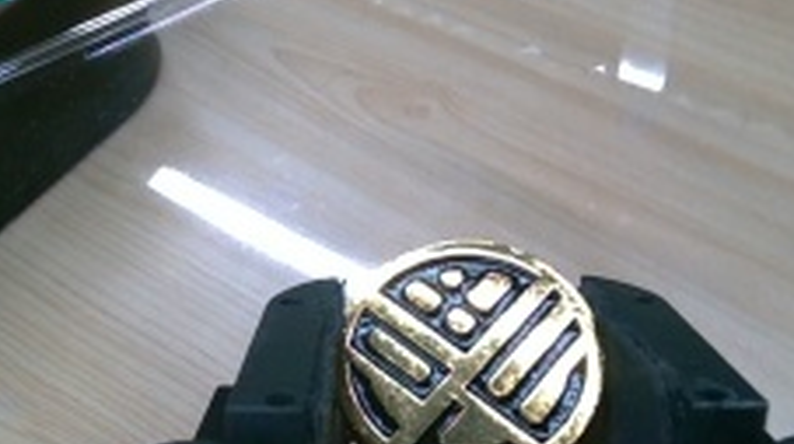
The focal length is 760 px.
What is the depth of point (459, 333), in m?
0.083
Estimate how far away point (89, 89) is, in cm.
24.9
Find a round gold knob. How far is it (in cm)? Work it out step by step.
Position in the image: (470, 386)
Edge pixels: (344, 368), (599, 368)
Size in pixels = 599 - 344 = 255 px
True size ≈ 2.7 cm
Depth = focal length * true size / size in pixels = 760 * 2.7 / 255 = 8.0 cm
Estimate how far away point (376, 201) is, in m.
0.250
